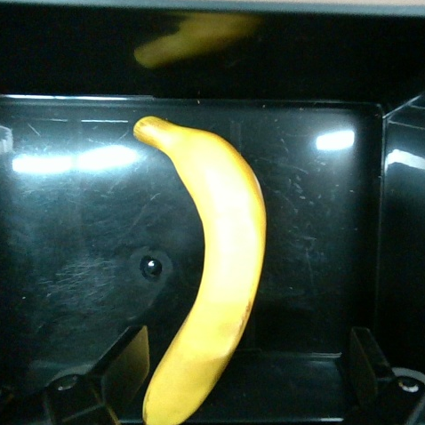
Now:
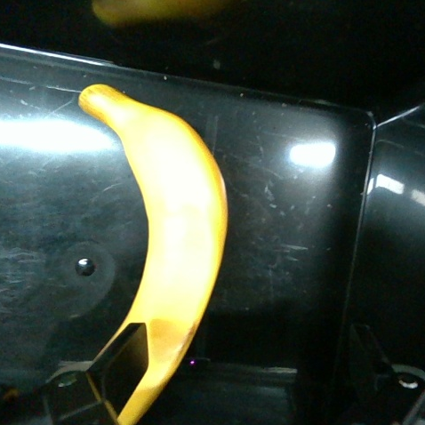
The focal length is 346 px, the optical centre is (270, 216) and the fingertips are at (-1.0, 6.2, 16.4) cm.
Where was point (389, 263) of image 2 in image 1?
[410, 229]
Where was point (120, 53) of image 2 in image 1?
[160, 88]
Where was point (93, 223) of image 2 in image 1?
[156, 230]
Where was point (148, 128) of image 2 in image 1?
[194, 148]
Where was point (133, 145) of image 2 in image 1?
[182, 163]
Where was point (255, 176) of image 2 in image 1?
[284, 174]
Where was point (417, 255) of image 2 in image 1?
out of view
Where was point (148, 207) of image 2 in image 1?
[202, 212]
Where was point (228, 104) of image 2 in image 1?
[254, 116]
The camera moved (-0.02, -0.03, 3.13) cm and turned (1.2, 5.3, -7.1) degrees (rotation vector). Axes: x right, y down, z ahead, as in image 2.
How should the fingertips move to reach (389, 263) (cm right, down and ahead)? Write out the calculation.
Match in image 1: (410, 229)
Lens distortion: small
Corrected for the turn = (410, 229) rotated by (-1.2, -5.3, 7.1) degrees = (371, 250)
Shift in x = 371 − 389 = -18 px
Pixels from centre = 371 − 270 = 101 px
Depth = (focal length × move right − pixels from centre × move ahead) ÷ shift = (346 × (-0.02) − 101 × 3.13) ÷ (-18) = (-6.92 − 316.13) ÷ (-18) = -323.05 ÷ (-18) = 17.9 cm
Right of the camera = (x − centre x) × depth ÷ focal length = (389 − 270) × 17.9 ÷ 346 = 6.2 cm
Down from the camera = (y − centre y) × depth ÷ focal length = (263 − 216) × 17.9 ÷ 346 = 2.4 cm
From the fingertips = (right, down, depth) − fingertips = (6.2, 2.4, 17.9) − (-1.0, 6.2, 16.4) = (7.2, -3.8, 1.5) cm
Would closing now pinch that exact spot? no
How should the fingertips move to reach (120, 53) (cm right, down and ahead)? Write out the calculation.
Match in image 1: (160, 88)
Lens distortion: small
Corrected for the turn = (160, 88) rotated by (-1.2, -5.3, 7.1) degrees = (142, 77)
Shift in y = 77 − 53 = 24 px
Pixels from centre = 77 − 216 = -139 px
Depth = (focal length × move down − pixels from centre × move ahead) ÷ shift = (346 × (-0.03) − (-139) × 3.13) ÷ 24 = (-10.38 − (-435.07)) ÷ 24 = 424.69 ÷ 24 = 17.7 cm
Right of the camera = (x − centre x) × depth ÷ focal length = (120 − 270) × 17.7 ÷ 346 = -7.7 cm
Down from the camera = (y − centre y) × depth ÷ focal length = (53 − 216) × 17.7 ÷ 346 = -8.3 cm
From the fingertips = (right, down, depth) − fingertips = (-7.7, -8.3, 17.7) − (-1.0, 6.2, 16.4) = (-6.7, -14.5, 1.3) cm
Would closing now pinch that exact spot? no
